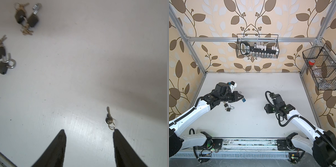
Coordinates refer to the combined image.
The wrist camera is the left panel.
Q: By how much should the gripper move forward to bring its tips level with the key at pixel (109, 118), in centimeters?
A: 7.1 cm
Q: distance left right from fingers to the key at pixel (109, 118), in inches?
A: right 1.6 in
